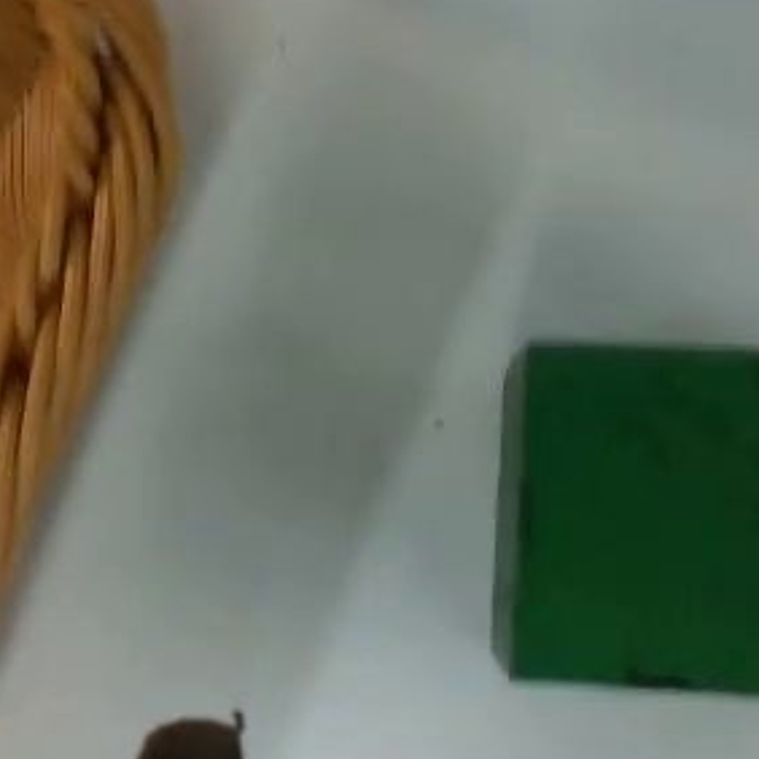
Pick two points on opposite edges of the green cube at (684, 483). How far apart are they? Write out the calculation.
True size ≈ 4.9 cm
Opposite edges: (673, 689), (692, 347)
Apparent size = √((692 - 673)² + (689 - 347)²) = 343 px
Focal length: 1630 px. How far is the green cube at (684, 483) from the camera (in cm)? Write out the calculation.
Depth = focal length × true size / apparent size = 1630 × 4.9 / 343 = 23.3 cm
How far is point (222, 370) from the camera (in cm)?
28.6
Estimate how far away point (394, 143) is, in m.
0.289
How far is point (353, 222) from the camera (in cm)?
28.8
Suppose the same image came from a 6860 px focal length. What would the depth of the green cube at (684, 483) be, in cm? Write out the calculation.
Depth = focal length × true size / apparent size = 6860 × 4.9 / 343 = 98.0 cm
